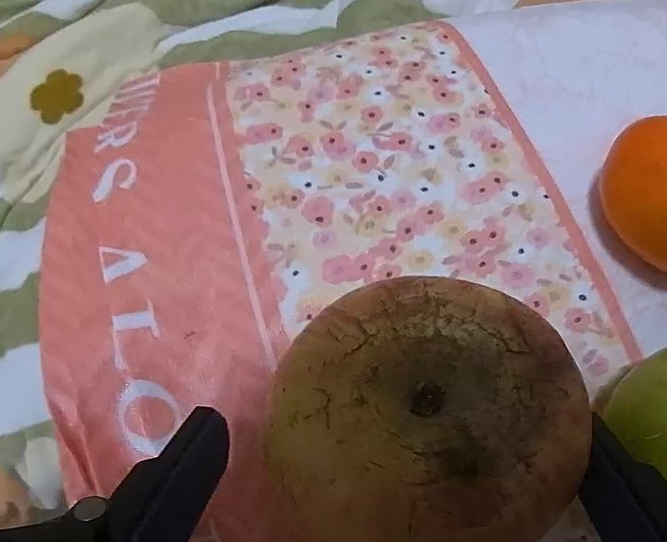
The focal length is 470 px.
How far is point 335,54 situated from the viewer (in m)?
0.19

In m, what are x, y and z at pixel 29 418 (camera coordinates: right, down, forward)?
(-0.287, 0.130, 0.349)

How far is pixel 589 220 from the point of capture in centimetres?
15.2

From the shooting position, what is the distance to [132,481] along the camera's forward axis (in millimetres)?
79

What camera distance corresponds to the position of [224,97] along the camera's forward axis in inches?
7.30

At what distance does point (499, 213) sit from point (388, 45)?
0.10m

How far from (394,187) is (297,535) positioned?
0.12 m

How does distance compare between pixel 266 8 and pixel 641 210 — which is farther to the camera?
pixel 266 8

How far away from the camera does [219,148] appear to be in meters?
0.17

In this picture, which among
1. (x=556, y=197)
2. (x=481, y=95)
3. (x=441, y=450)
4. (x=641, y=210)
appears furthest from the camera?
(x=481, y=95)

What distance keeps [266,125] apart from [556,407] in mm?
148

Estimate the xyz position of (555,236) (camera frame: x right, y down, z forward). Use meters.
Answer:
(0.078, -0.013, 0.151)

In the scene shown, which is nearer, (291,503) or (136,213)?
(291,503)

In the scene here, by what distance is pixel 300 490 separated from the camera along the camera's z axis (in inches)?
3.18

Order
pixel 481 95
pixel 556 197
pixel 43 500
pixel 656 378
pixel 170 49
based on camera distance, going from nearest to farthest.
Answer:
pixel 656 378, pixel 556 197, pixel 481 95, pixel 43 500, pixel 170 49

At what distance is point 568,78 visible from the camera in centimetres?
17.9

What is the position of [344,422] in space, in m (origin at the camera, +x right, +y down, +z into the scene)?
(0.002, 0.027, 0.079)

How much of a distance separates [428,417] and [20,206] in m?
0.52

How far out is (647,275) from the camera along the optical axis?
142 mm

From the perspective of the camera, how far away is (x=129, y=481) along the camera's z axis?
0.08 m

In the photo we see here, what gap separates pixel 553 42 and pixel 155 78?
8.46 inches

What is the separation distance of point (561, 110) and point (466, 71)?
44 mm

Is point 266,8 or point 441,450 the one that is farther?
point 266,8
